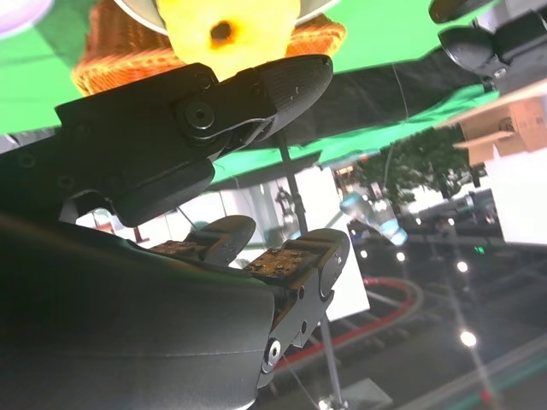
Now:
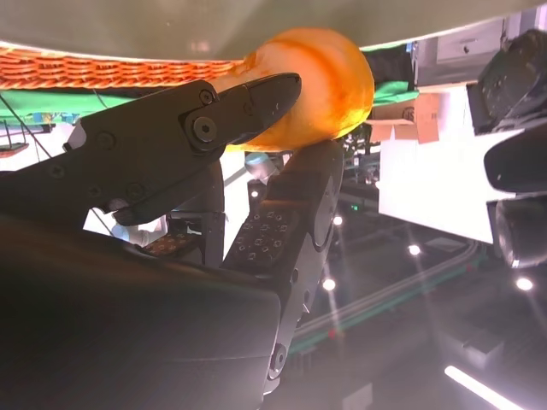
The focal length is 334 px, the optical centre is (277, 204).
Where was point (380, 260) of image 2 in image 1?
[528, 304]
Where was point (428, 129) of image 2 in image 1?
[536, 135]
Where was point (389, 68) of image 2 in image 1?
[456, 75]
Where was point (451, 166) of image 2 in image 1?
out of view
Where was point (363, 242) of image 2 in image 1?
[500, 286]
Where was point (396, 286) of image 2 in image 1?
out of view
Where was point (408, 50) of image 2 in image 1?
hidden
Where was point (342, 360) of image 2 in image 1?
out of view
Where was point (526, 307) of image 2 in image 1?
out of view
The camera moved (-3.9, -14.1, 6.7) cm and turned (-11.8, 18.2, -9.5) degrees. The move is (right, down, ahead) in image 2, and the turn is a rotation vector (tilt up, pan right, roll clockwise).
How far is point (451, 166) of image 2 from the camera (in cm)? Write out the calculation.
In image 1: out of view, so can't triangulate
Depth ≈ 223.3 cm
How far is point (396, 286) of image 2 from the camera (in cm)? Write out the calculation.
In image 1: out of view, so can't triangulate
Depth ≈ 371.2 cm
